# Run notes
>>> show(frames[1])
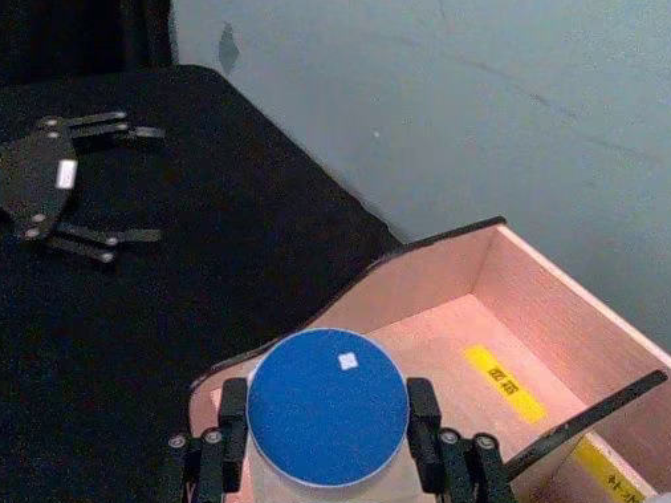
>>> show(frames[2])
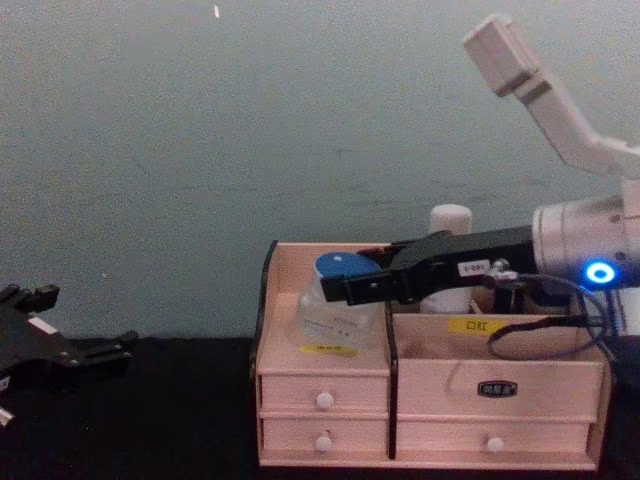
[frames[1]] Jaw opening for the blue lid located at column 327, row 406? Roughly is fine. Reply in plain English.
5 cm wide.

